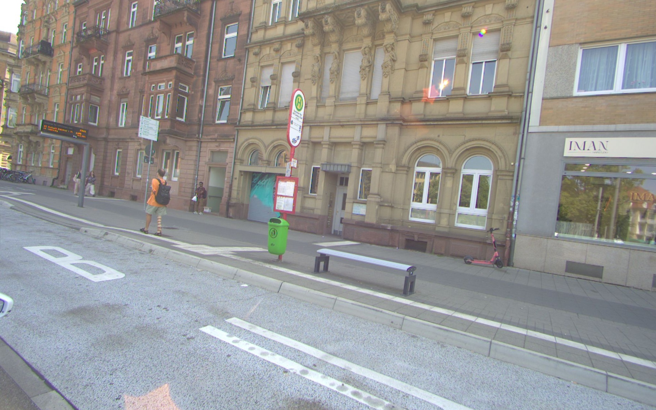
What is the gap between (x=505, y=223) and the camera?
37.4ft

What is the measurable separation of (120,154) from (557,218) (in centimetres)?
2756

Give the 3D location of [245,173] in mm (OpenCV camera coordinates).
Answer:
(-4562, -2146, 18384)

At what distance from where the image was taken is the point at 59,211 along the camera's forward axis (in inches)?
488

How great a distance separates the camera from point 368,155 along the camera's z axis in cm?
1421

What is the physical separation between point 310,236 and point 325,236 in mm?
866

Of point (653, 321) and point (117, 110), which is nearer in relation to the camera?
point (653, 321)

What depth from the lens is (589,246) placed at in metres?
10.1

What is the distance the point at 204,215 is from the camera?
18652 millimetres

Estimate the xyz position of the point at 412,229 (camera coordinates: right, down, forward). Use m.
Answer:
(3.15, 0.55, 12.77)

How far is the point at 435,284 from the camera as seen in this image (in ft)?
23.5

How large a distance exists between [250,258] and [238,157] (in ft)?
39.6

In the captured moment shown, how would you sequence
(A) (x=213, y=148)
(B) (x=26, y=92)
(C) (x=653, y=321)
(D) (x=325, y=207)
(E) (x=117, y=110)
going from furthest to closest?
(B) (x=26, y=92), (E) (x=117, y=110), (A) (x=213, y=148), (D) (x=325, y=207), (C) (x=653, y=321)

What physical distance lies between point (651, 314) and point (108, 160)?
30372 millimetres

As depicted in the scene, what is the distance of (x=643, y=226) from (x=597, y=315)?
10039mm

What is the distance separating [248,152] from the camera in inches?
715

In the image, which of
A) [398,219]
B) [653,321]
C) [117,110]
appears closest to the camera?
[653,321]

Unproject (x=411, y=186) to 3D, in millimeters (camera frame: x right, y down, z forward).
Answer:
(3273, -1067, 13386)

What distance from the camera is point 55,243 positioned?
7084 millimetres

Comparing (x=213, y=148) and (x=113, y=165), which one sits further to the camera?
(x=113, y=165)

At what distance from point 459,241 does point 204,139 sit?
48.6ft

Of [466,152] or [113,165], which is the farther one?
[113,165]

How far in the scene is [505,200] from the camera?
11419 mm
